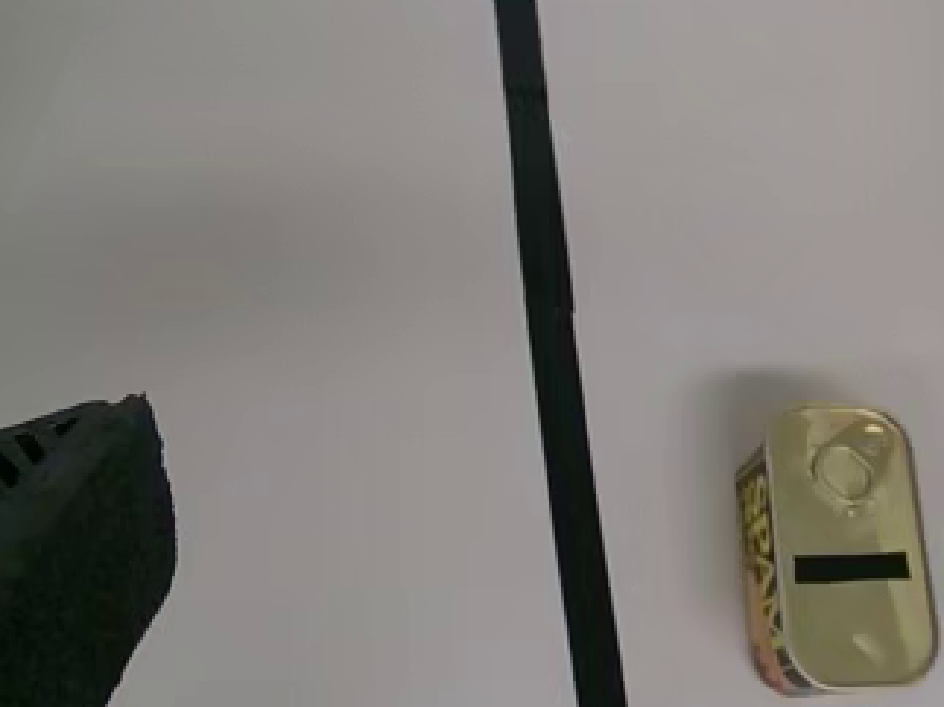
The true length of the SPAM tin at [846, 632], not its pixel size, is 99 mm.
The camera depth at the SPAM tin at [846, 632] is 390 mm.
The SPAM tin at [846, 632] measures 65 mm across.
